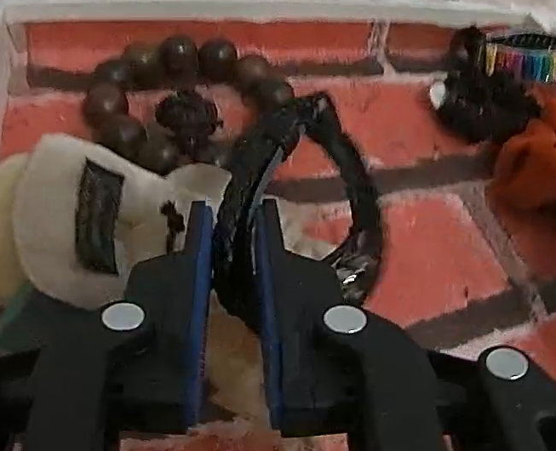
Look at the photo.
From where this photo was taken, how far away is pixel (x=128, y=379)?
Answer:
0.075 metres
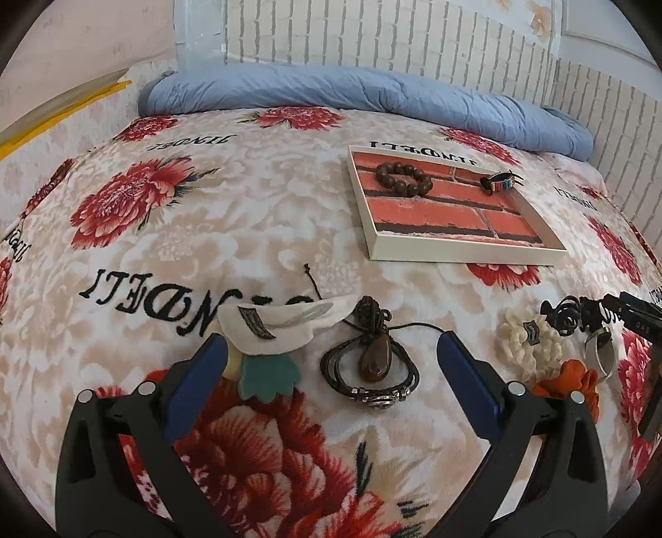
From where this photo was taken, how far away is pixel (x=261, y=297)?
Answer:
0.220 metres
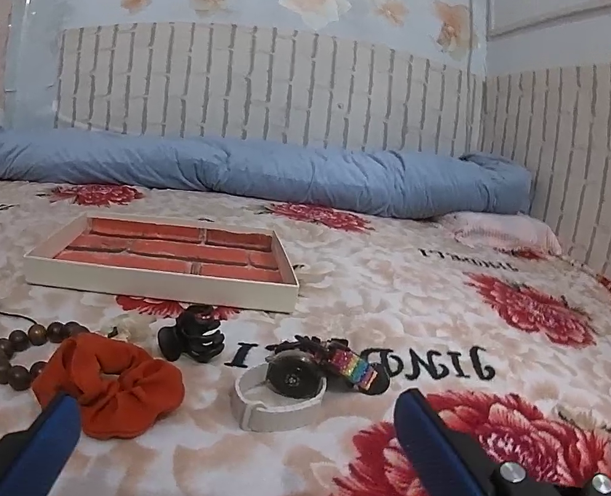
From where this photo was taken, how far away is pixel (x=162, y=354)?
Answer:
0.303 metres
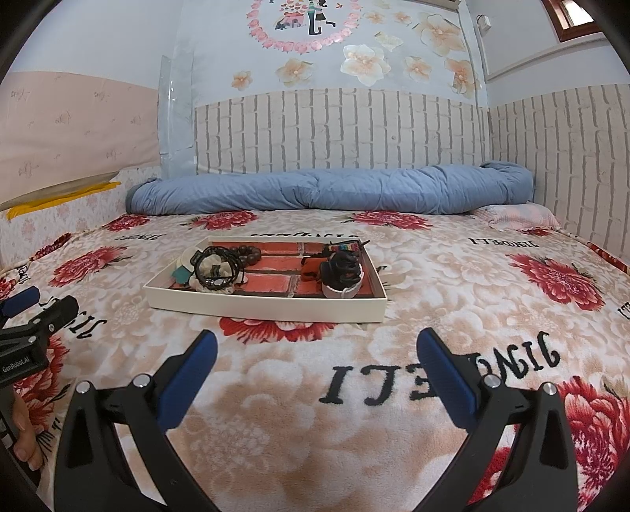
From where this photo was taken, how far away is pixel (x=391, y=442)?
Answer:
0.132 metres
